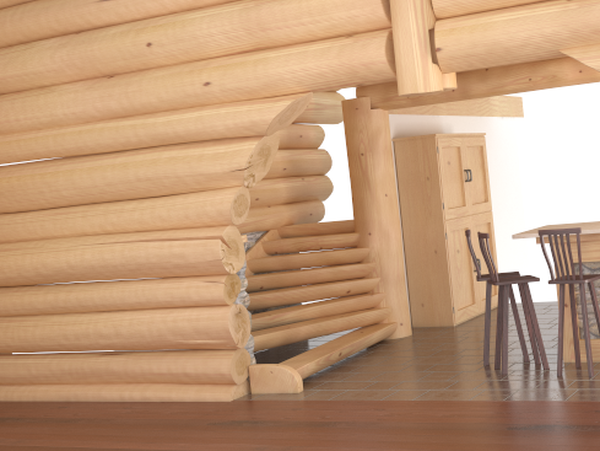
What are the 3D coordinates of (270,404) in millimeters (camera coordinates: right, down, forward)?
(-262, 1609, 9819)

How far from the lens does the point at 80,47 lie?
10.7 meters

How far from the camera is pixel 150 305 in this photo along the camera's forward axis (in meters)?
10.6

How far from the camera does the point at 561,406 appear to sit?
27.9 feet

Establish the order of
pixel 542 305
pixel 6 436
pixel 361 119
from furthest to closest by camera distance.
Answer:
pixel 542 305 > pixel 361 119 > pixel 6 436

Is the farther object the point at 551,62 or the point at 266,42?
the point at 551,62

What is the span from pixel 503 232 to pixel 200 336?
814 cm

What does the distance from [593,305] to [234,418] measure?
11.0 ft

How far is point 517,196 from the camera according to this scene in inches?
707

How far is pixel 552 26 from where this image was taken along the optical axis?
8452 millimetres

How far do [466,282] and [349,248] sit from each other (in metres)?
1.89

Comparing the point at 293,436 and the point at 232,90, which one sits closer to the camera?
the point at 293,436

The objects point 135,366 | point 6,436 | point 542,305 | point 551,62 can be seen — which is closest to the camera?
point 6,436

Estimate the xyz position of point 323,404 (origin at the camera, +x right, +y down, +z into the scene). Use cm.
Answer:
(21, 157, 956)

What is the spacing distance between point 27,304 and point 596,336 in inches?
226

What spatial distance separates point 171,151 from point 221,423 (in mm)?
2731

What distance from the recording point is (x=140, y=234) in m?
10.7

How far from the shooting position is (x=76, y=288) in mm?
11091

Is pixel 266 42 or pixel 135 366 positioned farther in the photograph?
pixel 135 366

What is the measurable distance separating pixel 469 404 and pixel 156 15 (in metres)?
4.72

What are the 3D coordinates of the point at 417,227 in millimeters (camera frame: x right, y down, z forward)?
(1485, 31, 13669)

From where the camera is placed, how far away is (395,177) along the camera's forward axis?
13745 millimetres

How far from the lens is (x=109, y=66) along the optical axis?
1069cm
